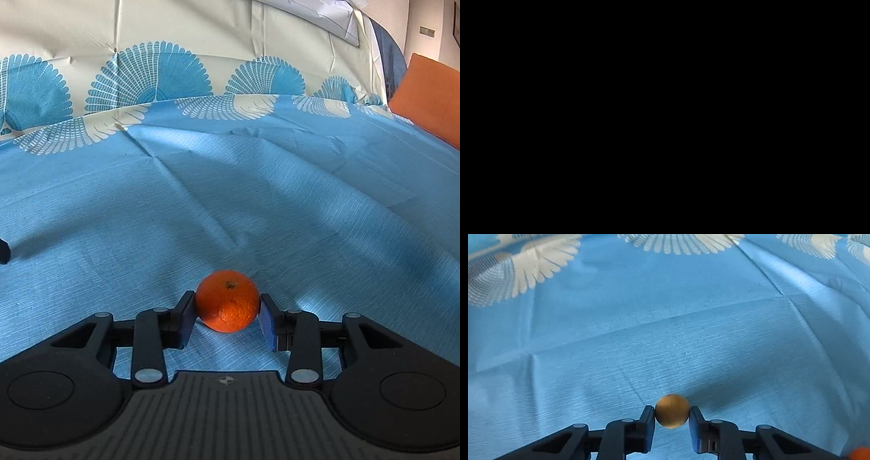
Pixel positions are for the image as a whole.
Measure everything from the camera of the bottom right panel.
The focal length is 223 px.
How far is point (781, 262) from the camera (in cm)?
30.4
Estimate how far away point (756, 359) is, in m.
0.211
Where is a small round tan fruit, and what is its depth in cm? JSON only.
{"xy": [671, 410], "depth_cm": 13.7}
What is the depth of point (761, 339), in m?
0.226
